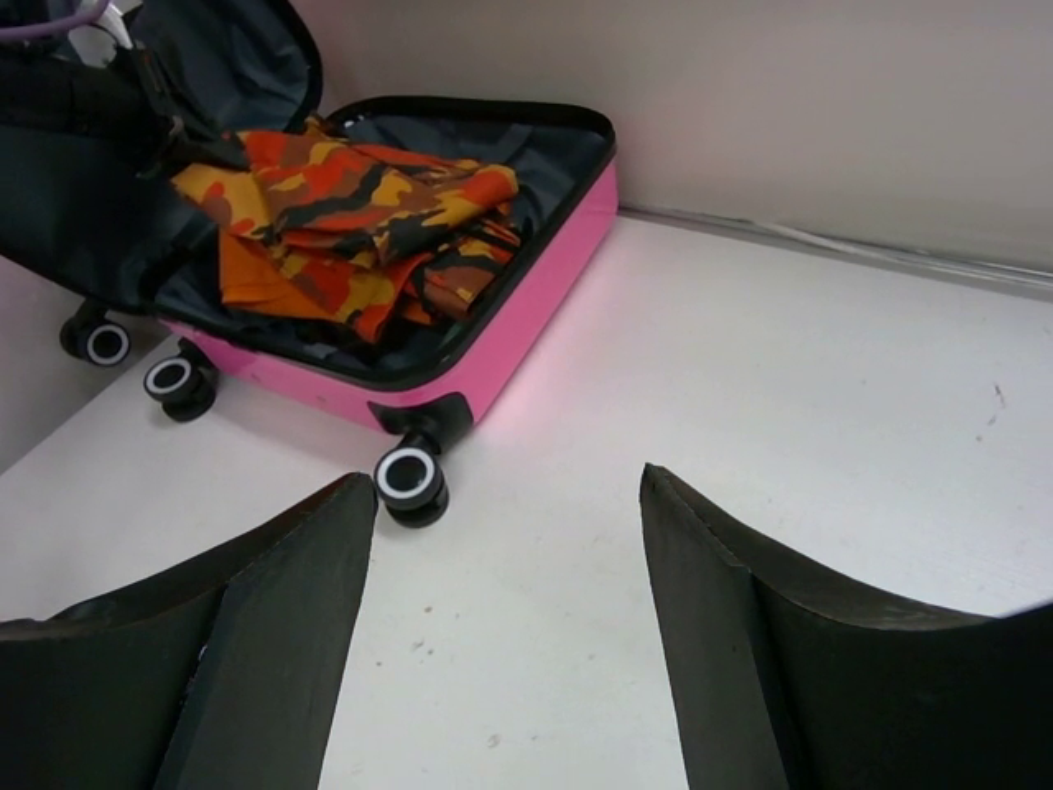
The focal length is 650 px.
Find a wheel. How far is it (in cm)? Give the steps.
Pixel: (412, 481)
Opposite edges: (394, 450), (430, 522)
Apparent size = √((430 − 394)² + (522 − 450)²) = 80 px
Actual size ≈ 6.6 cm
Depth = focal length × actual size / apparent size = 650 × 6.6 / 80 = 53.6 cm
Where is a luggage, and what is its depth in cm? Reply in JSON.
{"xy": [96, 229], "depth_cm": 69.4}
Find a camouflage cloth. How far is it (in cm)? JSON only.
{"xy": [341, 231], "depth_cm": 54.7}
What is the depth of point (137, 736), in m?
0.062
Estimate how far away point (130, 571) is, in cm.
57.7
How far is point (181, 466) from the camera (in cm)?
64.9
